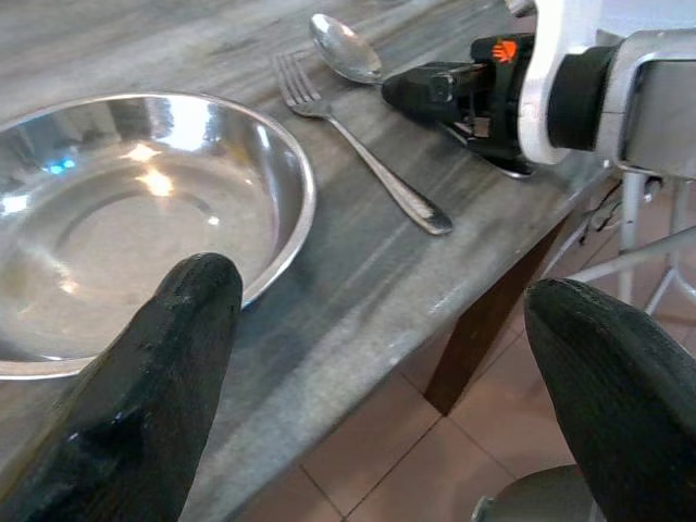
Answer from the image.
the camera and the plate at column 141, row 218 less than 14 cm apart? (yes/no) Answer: no
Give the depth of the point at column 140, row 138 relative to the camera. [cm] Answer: 22.8
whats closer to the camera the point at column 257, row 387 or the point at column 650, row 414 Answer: point at column 650, row 414
